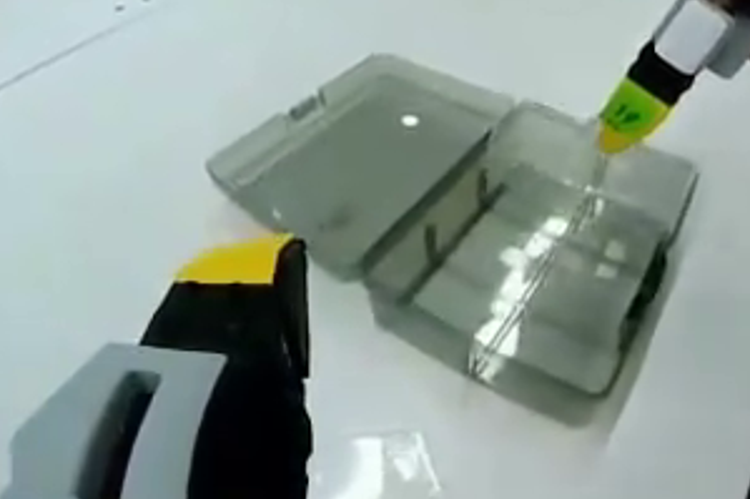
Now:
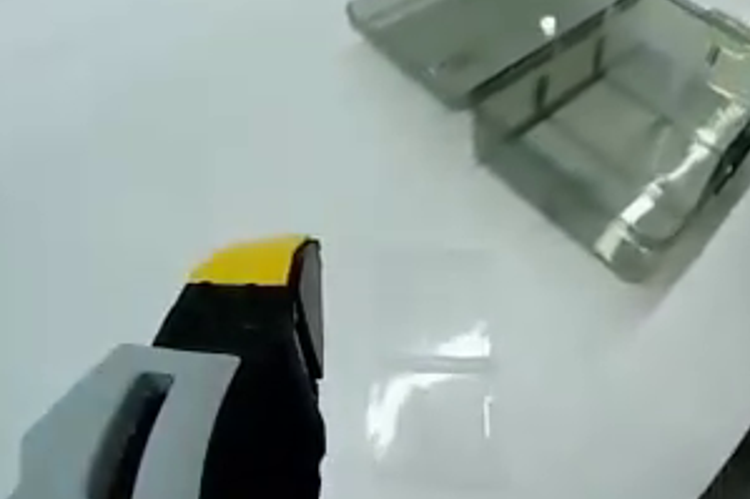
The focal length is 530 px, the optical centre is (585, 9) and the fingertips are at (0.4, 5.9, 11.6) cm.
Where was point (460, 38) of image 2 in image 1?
[334, 191]
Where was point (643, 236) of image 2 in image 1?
[577, 388]
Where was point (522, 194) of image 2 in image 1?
[436, 357]
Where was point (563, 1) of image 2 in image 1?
[433, 131]
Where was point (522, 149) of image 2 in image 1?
[425, 309]
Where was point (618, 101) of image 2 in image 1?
[513, 236]
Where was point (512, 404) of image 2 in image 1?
out of view
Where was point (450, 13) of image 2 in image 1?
[317, 161]
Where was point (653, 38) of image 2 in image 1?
[536, 161]
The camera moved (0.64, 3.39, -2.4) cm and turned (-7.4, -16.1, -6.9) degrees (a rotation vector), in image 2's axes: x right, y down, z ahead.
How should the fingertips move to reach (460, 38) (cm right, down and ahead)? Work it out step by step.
In image 1: (334, 191)
Lens distortion: too large to triangulate
Depth by eye: about 30.1 cm
Right of the camera: about -7.3 cm
Down from the camera: about 1.7 cm
From the fingertips = (right, down, depth) - fingertips = (-7.3, 1.7, 30.1) - (0.4, 5.9, 11.6) = (-7.7, -4.2, 18.5) cm
If I closed now, would that point be between the fingertips? no
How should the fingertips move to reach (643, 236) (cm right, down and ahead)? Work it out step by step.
In image 1: (577, 388)
Lens distortion: too large to triangulate
Depth by eye: about 19.5 cm
Right of the camera: about 2.3 cm
Down from the camera: about 9.0 cm
From the fingertips = (right, down, depth) - fingertips = (2.3, 9.0, 19.5) - (0.4, 5.9, 11.6) = (1.9, 3.1, 7.9) cm
If I closed now, would that point be between the fingertips? no
